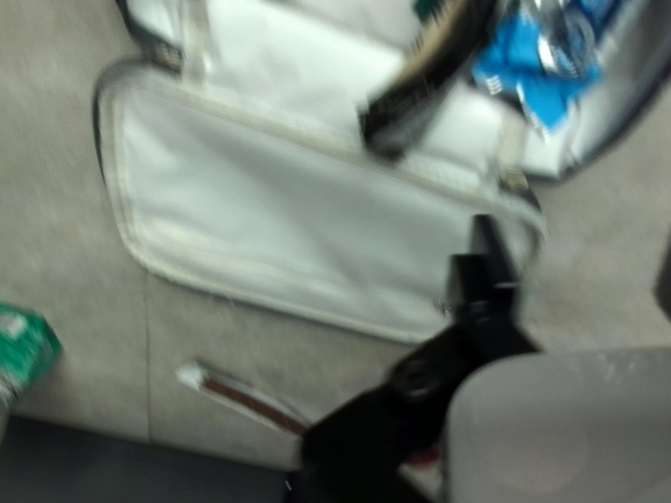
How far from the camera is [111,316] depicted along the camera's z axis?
0.459 meters

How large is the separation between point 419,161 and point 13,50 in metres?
0.256

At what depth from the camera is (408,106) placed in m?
0.222

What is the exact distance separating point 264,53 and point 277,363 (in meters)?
0.304

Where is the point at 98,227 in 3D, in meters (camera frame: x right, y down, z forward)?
(-0.180, -0.018, 0.396)

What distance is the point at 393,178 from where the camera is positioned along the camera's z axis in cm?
27.0

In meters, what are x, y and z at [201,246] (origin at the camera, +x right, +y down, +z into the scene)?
(-0.092, -0.004, 0.356)

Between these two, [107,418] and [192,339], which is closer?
[192,339]

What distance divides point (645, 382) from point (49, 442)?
0.682m

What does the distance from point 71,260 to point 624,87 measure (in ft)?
1.336

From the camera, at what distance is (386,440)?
9.2 cm

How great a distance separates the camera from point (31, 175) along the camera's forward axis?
0.374 metres

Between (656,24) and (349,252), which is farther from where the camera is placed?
(349,252)

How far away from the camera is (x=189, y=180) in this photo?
12.19 inches

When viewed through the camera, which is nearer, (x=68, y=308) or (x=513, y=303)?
(x=513, y=303)

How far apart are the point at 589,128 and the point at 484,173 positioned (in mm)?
53

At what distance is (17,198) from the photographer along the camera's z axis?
389 mm

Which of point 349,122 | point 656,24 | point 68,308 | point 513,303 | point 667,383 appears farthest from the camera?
point 68,308

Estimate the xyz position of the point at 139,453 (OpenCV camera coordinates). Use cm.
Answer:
(-23.0, 24.0, 60.9)

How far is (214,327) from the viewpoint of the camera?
1.473ft

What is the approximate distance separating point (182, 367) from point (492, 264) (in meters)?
0.429

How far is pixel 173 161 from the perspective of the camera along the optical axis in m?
0.301

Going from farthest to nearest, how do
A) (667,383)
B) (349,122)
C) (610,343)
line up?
(610,343) → (349,122) → (667,383)
